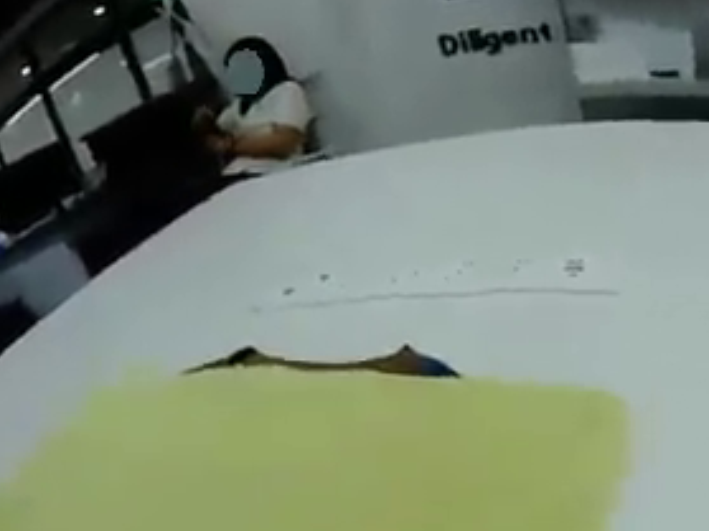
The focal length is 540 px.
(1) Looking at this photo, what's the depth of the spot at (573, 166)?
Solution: Around 60.0cm.
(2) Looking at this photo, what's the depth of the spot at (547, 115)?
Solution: Around 236.7cm.
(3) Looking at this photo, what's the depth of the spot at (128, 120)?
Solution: Around 334.3cm.
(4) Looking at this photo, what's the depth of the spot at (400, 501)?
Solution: Around 19.9cm.
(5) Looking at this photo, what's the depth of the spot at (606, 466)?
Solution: Around 18.8cm.
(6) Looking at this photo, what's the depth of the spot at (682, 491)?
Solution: Around 16.6cm.
